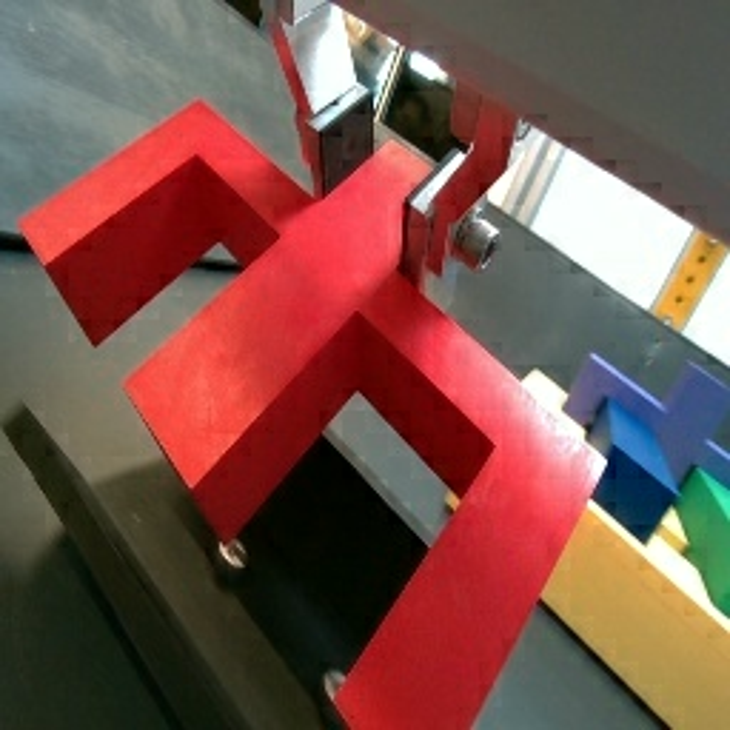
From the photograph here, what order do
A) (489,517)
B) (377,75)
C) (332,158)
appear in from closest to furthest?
1. (489,517)
2. (332,158)
3. (377,75)

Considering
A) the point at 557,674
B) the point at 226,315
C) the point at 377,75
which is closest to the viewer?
the point at 226,315

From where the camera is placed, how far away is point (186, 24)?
1.259ft

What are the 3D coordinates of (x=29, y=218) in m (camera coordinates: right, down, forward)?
(-0.096, -0.032, 0.130)

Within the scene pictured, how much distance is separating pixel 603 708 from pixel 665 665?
0.040 m

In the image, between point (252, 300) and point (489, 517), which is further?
point (252, 300)

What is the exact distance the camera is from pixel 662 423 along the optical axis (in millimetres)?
348

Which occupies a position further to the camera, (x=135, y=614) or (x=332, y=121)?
(x=332, y=121)

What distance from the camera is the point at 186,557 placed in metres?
0.153

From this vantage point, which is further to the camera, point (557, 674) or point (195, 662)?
point (557, 674)

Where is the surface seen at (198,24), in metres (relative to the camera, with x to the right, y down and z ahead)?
(-0.143, -0.230, 0.397)

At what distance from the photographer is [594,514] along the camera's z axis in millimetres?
240

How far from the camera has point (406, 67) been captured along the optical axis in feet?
9.006

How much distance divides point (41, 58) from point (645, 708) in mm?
445

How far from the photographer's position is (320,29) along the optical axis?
0.404 feet

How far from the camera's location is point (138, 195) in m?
0.134

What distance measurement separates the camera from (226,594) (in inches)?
5.92

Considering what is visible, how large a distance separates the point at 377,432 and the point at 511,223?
13.34 inches

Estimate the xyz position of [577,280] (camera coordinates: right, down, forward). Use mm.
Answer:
(257, -73, 517)

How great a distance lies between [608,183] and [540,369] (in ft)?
0.711

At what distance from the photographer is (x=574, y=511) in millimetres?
93

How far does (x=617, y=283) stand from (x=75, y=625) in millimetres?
612

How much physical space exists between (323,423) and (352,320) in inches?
1.01
